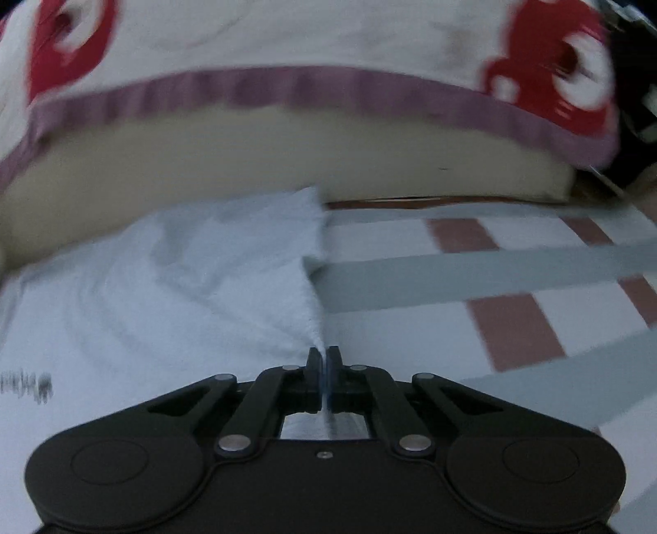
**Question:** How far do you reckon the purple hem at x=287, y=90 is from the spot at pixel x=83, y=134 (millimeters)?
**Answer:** 287

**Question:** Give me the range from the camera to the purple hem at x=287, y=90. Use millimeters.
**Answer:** 266

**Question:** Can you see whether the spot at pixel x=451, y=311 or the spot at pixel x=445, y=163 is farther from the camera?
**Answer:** spot at pixel x=445, y=163

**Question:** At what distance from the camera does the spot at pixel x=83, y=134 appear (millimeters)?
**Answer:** 280

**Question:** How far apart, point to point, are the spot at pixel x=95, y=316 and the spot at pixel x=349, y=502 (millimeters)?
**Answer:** 289

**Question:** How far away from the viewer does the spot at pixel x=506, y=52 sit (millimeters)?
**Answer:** 219

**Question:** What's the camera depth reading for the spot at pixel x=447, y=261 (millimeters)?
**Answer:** 243

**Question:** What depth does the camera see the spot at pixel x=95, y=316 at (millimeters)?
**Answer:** 229

